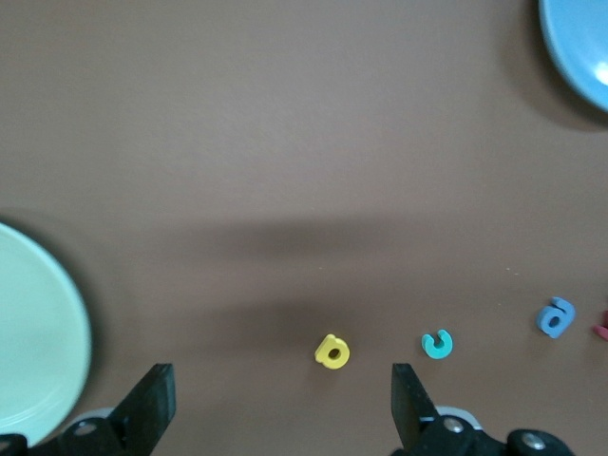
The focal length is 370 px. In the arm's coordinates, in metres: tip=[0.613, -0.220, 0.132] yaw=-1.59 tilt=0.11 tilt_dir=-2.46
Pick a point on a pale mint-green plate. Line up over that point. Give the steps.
Pale mint-green plate: at (45, 330)
Spot straight below the gripper: (282, 279)
Offset right in the image ≈ -0.184 m
Offset up in the image ≈ -0.030 m
Image right, in the arm's axes = (cos(yaw), sin(yaw)) = (cos(-1.59), sin(-1.59)) = (-0.019, -1.000)
Image up, in the arm's axes = (-sin(yaw), cos(yaw)) = (1.000, -0.019)
Move = offset right * image right + offset up * image up = -0.184 * (-0.019, -1.000) + (-0.030) * (1.000, -0.019) = (-0.027, 0.185) m
Target = tip + move = (0.613, -0.220) + (-0.027, 0.185) = (0.586, -0.035) m
Distance to move = sqrt((-0.027)^2 + 0.185^2) = 0.187 m
Lined up already (within 0.02 m)? 0.187 >= 0.02, so no
